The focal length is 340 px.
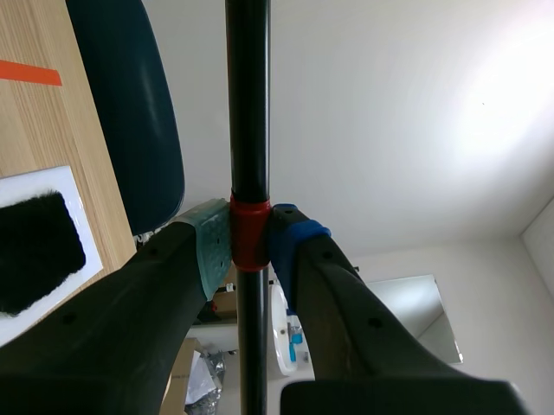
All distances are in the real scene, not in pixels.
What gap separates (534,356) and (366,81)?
2086mm

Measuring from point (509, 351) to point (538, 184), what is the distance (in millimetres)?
1094

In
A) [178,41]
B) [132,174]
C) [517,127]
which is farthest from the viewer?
[517,127]

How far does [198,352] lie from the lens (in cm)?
204.9

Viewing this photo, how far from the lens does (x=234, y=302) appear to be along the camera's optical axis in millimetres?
2474

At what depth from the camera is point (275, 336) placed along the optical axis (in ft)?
6.812

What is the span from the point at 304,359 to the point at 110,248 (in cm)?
218.5

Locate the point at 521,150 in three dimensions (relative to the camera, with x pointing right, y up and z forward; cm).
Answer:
(126.3, 29.3, 176.4)

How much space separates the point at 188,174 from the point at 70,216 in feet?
5.029

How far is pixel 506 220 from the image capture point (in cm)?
234.8

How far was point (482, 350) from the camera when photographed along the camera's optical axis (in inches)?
86.92

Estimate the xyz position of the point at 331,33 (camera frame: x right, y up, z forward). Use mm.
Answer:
(182, 633, 1235)

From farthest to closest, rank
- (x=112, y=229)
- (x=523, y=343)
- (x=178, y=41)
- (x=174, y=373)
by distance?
(x=523, y=343), (x=174, y=373), (x=178, y=41), (x=112, y=229)

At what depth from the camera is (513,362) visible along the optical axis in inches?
84.31

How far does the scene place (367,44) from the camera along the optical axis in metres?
1.273

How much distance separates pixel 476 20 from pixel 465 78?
0.239 m

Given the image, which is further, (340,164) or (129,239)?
(340,164)

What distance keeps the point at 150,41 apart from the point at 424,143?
4.802 ft

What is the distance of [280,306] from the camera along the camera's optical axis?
2335 mm

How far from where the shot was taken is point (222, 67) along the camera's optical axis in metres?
1.316

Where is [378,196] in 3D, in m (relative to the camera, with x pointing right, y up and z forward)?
(0.581, 0.053, 2.043)

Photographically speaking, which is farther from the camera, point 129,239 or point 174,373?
point 174,373

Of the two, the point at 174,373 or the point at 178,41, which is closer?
the point at 178,41
